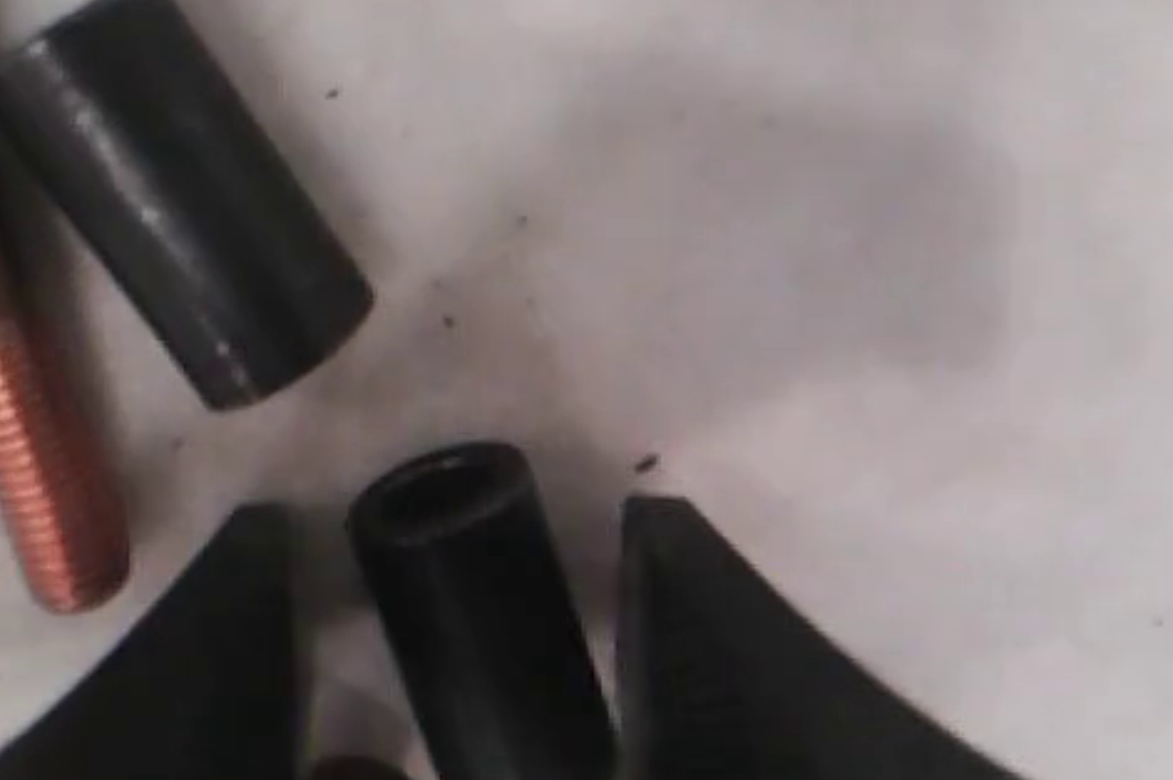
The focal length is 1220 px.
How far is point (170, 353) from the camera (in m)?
0.108
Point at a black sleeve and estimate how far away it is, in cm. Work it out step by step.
Location: (485, 684)
Edges: (404, 684), (578, 617)
Apparent span = sqrt((578 - 404)^2 + (684 - 617)^2) = 186 px
True span: about 1.8 cm
Depth = focal length * true span / apparent span = 1220 * 1.8 / 186 = 11.8 cm
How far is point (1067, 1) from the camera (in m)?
0.123
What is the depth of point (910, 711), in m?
0.079
